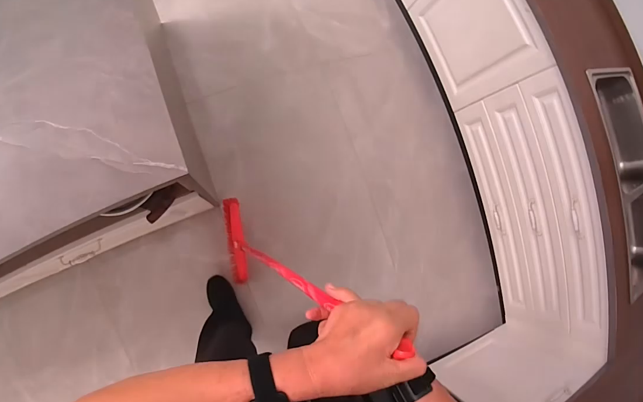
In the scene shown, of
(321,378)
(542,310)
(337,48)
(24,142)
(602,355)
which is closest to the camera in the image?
(321,378)

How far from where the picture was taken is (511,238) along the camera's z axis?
4.557 feet

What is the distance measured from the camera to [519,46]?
102.2 cm

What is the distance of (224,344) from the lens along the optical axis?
0.89m

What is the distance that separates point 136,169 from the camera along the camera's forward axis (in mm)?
470

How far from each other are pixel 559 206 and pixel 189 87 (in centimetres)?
150.3

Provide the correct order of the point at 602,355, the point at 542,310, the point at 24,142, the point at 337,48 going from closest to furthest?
the point at 24,142 < the point at 602,355 < the point at 542,310 < the point at 337,48

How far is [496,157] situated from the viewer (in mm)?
1346

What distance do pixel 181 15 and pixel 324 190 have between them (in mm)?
1047

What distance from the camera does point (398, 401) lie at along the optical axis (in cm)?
40.9

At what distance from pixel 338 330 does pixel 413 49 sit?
161.4cm

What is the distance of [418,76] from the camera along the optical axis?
1.61 m

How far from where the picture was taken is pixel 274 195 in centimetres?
140.4

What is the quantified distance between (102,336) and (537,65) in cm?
191.8

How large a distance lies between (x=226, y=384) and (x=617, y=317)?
124.6cm

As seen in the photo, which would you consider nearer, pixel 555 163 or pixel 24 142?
pixel 24 142

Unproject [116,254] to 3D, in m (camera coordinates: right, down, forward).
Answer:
(-0.823, 0.200, 1.271)

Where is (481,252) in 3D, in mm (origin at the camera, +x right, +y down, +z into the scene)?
(779, 225, 1615)

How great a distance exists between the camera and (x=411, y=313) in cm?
35.0

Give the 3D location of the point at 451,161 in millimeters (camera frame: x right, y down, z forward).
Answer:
(617, -197, 1625)

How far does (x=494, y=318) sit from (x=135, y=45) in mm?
1817

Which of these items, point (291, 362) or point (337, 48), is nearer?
point (291, 362)
